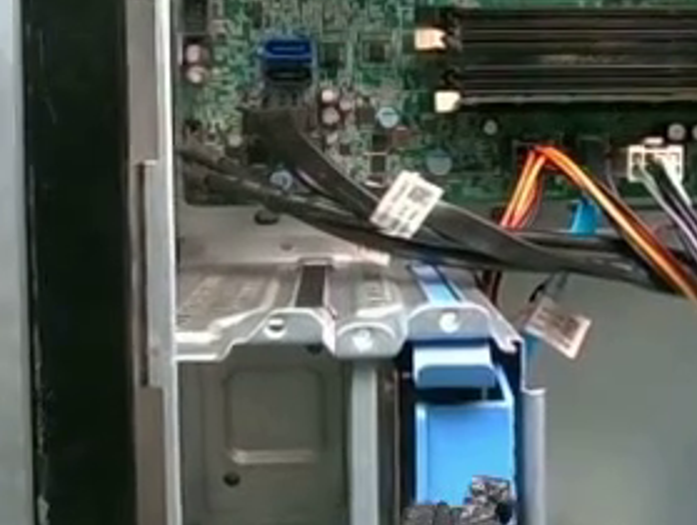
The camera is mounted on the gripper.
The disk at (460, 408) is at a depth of 0.212 m.
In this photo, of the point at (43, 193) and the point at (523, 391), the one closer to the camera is the point at (43, 193).
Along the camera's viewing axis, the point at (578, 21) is 0.331 m out.
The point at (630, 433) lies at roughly 0.377 m from the camera.
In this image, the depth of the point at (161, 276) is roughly 0.196 m.
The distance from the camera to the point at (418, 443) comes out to 0.211 m.
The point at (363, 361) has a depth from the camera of 0.212 m.
